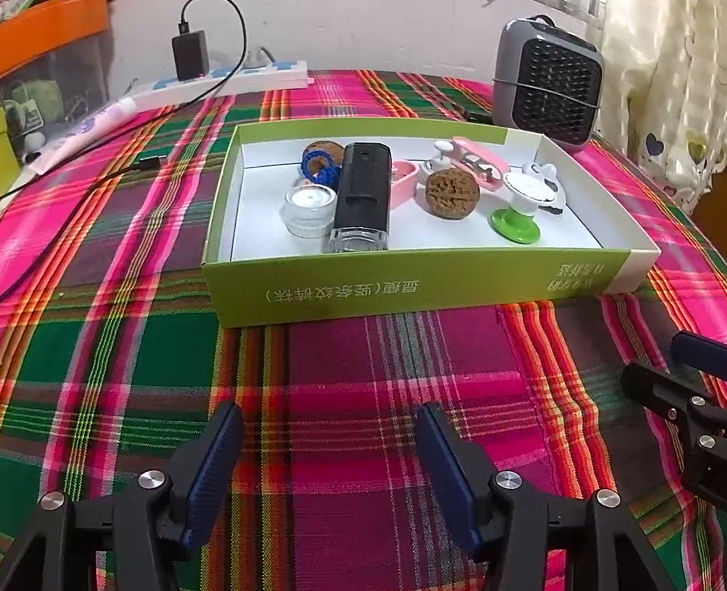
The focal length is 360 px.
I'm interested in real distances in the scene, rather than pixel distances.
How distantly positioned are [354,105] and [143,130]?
22.9 cm

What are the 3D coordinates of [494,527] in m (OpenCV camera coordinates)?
(0.030, 0.049, 0.063)

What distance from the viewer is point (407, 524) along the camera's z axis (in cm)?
9.8

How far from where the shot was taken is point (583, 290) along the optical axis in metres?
0.17

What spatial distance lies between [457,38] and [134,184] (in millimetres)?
588

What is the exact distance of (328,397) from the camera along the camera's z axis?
0.13 m

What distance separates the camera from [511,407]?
0.425 ft

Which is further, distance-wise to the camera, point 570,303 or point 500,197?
point 500,197

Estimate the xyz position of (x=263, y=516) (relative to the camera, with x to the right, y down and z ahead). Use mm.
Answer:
(-31, 70, 96)

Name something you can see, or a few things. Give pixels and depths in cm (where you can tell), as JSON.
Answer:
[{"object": "black bottle", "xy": [362, 195], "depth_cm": 16.5}, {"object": "grey fan heater", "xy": [549, 84], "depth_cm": 26.7}, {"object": "black charger", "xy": [191, 55], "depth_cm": 34.4}, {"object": "blue cord", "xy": [321, 166]}, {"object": "green-based white stand", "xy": [519, 207], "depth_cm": 18.9}, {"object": "small clear jar", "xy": [309, 210]}]

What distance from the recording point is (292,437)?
0.12m

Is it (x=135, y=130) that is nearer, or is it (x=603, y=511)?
(x=603, y=511)

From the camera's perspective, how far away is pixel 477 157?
0.750 feet

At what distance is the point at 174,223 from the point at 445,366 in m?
0.17

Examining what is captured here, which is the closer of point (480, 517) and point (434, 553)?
point (480, 517)

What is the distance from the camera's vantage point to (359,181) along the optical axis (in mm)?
170

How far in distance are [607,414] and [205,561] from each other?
169mm

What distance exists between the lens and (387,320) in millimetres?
154
